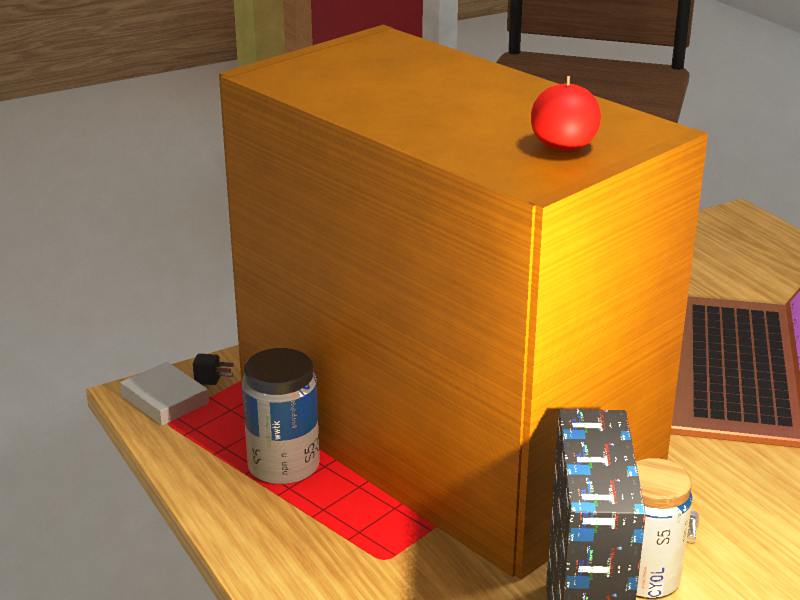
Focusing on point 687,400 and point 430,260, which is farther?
point 687,400

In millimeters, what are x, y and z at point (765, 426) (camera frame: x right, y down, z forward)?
(419, 145, 1499)

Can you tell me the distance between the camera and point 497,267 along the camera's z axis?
1152 millimetres

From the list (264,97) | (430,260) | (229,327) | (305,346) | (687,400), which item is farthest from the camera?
(229,327)

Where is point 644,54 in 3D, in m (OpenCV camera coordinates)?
(0.831, -0.835, 4.450)

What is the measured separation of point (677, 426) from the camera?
1499 mm

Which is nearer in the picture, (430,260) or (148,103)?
(430,260)

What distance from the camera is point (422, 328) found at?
4.141 ft

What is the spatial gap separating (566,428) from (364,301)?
268 millimetres

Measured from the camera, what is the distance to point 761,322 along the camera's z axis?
1699mm

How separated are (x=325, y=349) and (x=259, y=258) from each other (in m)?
0.128

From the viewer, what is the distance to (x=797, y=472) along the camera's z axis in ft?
4.736

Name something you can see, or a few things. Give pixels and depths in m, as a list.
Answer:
- jar [663, 525]: 1.219 m
- plug [210, 369]: 1.579 m

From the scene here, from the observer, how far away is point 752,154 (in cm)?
371.1

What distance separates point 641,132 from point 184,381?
0.639m

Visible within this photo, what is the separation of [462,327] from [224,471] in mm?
378

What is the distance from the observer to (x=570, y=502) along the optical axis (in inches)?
41.95

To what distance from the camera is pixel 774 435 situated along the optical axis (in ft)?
4.867
